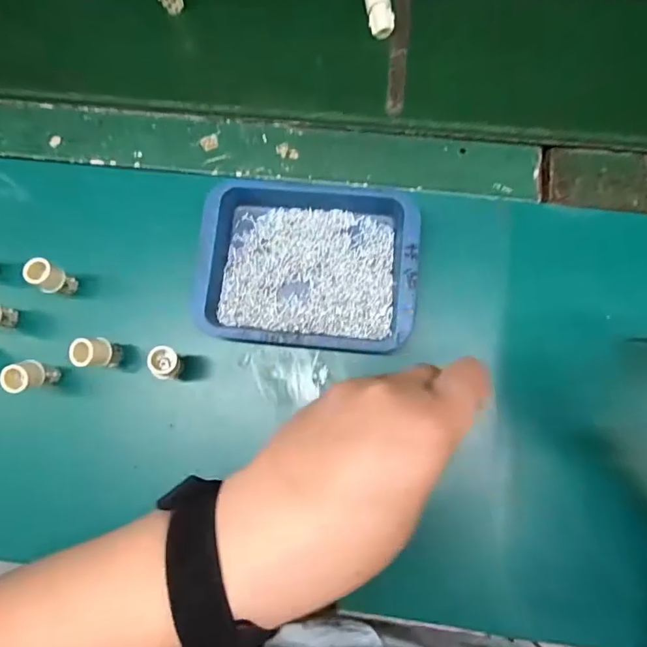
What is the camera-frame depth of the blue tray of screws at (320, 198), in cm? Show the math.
Edges: (197, 262), (419, 262)
Real span across the view ≈ 16.3 cm
Span in pixels = 419 - 197 = 222 px
Focal length ≈ 470 px
Distance = focal length × real span / span in pixels = 470 × 16.3 / 222 = 34.5 cm
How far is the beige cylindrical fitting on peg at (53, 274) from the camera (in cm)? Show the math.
Edges: (24, 263), (75, 293)
Real span across the view ≈ 4.4 cm
Span in pixels = √((75 - 24)² + (293 - 263)²) = 59 px
Distance = focal length × real span / span in pixels = 470 × 4.4 / 59 = 35.1 cm
